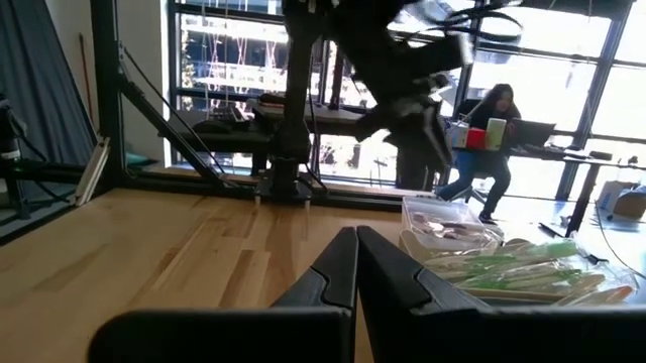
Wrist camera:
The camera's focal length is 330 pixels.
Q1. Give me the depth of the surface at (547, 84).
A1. The surface at (547, 84) sits about 348.7cm away.

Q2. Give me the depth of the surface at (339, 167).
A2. The surface at (339, 167) sits about 371.2cm away.

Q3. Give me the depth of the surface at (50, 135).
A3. The surface at (50, 135) sits about 248.0cm away.

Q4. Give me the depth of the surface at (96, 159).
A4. The surface at (96, 159) sits about 64.0cm away.

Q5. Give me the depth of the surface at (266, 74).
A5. The surface at (266, 74) sits about 341.2cm away.

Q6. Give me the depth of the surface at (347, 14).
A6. The surface at (347, 14) sits about 33.1cm away.

